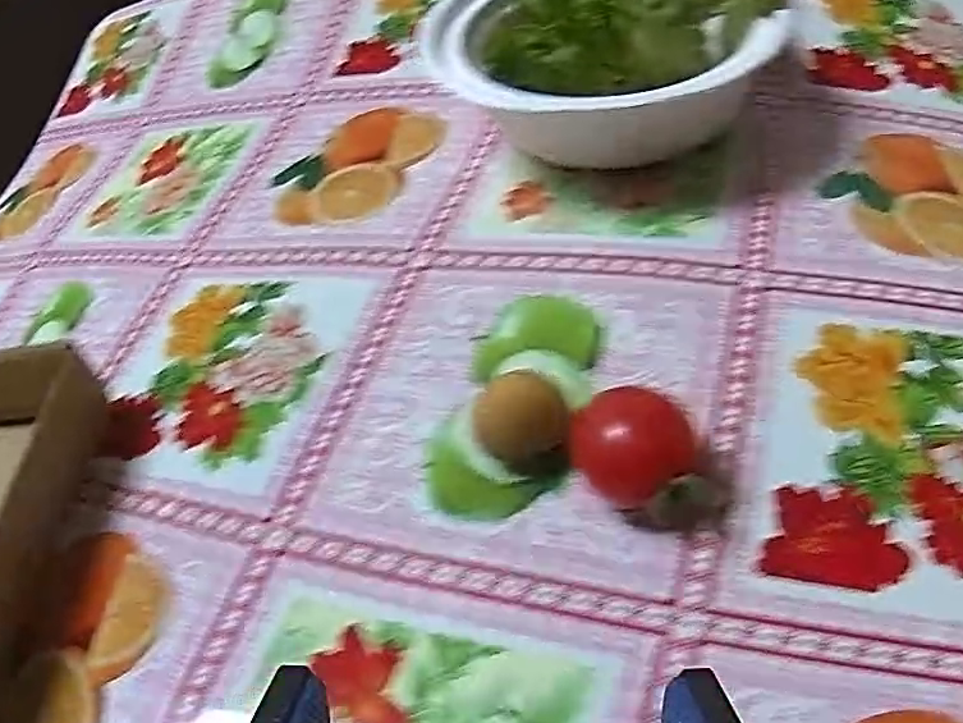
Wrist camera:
### Is the red tomato located at column 629, row 440 narrower than 1.6 inches or not? (yes/no)
Yes

### Centring the red tomato located at column 629, row 440 horizontally in the frame: does it need to travel right or left?
Left

### Camera-relative depth: does the orange located at column 352, row 192 move closer or farther to get to the red tomato located at column 629, row 440?
Closer

